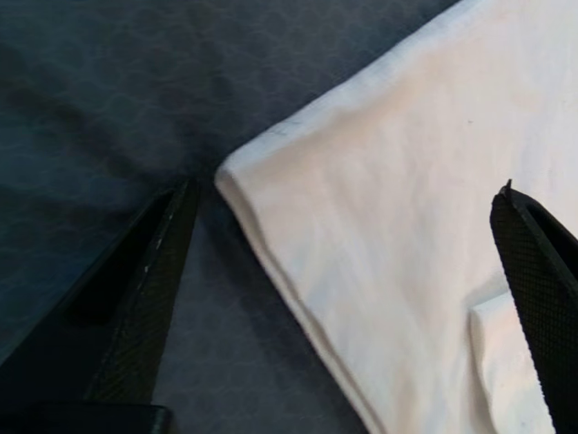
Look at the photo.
How far away does the white garment at 488,130 sit from the point where this was shot? Answer in millimeters.
171 mm.
Is the camera more than 80 mm away from the spot at 389,180?
Yes.
Of the two, the spot at 352,90 and the spot at 424,353, which one is farther back?
The spot at 424,353.
For this image, determine the depth of the spot at 565,178. Answer in millimeters.
209 mm.
Can you measure the white garment at 488,130 to the spot at 389,180? Answer in millimeters.
58 mm.
